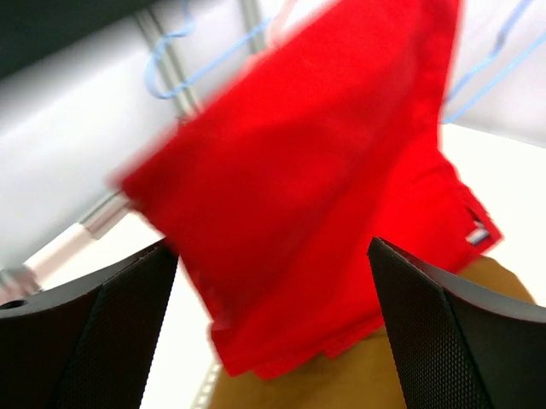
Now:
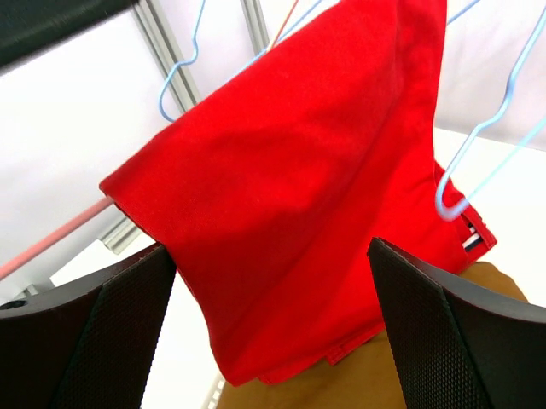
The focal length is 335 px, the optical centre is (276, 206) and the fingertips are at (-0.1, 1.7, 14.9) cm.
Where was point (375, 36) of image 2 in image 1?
[397, 23]
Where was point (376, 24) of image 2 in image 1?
[399, 11]
